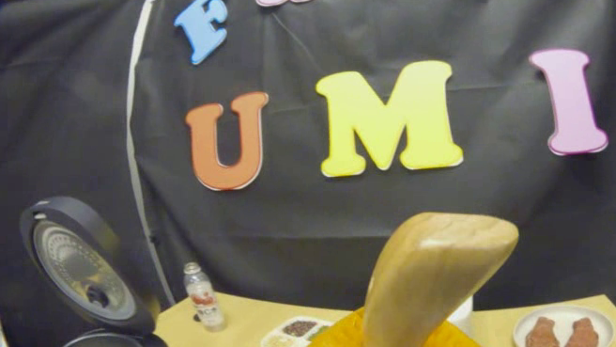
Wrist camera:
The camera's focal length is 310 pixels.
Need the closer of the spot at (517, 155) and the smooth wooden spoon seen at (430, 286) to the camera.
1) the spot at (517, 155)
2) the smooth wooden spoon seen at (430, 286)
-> 2
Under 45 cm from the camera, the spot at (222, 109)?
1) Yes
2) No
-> 2
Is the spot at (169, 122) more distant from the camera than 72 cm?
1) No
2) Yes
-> 2
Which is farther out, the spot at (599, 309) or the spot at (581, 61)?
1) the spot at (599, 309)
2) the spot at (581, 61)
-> 2
